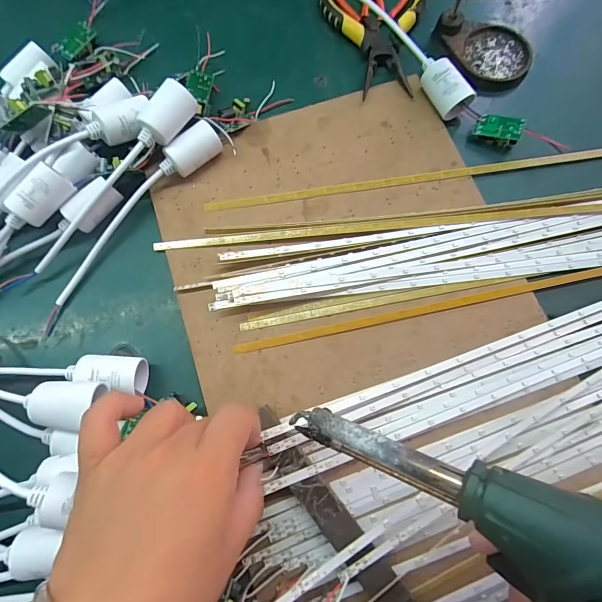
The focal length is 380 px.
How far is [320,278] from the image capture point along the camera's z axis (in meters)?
0.288

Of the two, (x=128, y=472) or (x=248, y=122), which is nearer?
(x=128, y=472)

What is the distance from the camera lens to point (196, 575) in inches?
6.39

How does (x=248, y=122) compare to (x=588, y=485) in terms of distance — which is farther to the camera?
(x=248, y=122)

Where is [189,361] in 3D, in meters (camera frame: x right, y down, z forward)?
(-0.084, 0.046, 0.287)

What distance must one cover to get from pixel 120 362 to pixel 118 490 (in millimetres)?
112

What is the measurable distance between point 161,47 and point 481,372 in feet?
1.341

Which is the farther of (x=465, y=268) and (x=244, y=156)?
(x=244, y=156)

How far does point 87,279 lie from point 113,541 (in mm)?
211

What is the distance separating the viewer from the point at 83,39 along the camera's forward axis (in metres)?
0.356

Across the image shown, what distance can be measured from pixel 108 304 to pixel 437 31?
0.383 meters

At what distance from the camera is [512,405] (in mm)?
273

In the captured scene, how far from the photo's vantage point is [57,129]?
29.3 cm

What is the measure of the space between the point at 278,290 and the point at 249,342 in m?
0.046

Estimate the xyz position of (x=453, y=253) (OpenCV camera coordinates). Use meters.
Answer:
(0.120, -0.037, 0.299)

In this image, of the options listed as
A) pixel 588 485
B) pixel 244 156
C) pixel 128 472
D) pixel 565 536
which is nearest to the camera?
pixel 565 536

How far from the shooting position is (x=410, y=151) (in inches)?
13.04

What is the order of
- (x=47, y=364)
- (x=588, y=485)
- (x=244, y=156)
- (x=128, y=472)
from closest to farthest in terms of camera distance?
(x=128, y=472) → (x=588, y=485) → (x=47, y=364) → (x=244, y=156)

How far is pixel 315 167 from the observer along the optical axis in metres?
0.328

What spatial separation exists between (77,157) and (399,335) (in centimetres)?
29.0

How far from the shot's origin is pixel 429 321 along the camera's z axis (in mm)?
295

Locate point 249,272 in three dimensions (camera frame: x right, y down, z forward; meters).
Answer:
(-0.039, -0.021, 0.289)

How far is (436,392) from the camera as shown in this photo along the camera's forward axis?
275 mm
